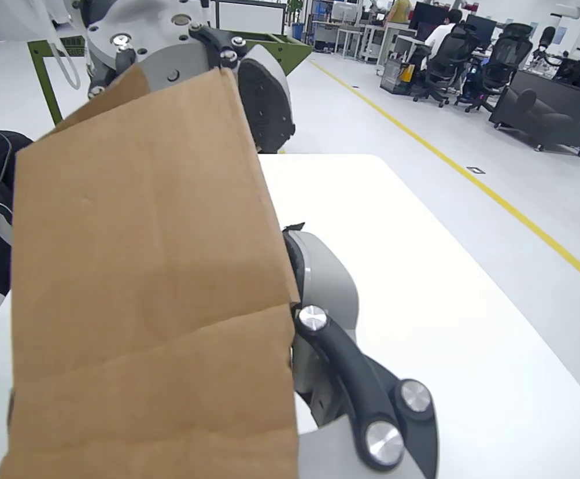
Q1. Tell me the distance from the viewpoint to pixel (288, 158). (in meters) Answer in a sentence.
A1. I'd say 0.60 m.

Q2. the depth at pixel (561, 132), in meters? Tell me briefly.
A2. Close to 2.92 m.

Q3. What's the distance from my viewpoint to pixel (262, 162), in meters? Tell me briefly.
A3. Around 0.57 m.

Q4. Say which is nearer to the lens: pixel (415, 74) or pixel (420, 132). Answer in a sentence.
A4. Pretty sure it's pixel (420, 132).

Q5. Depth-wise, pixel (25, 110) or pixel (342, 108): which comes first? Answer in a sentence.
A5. Pixel (25, 110) is closer.

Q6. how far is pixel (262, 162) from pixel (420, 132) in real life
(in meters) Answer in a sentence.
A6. That's roughly 3.00 m.

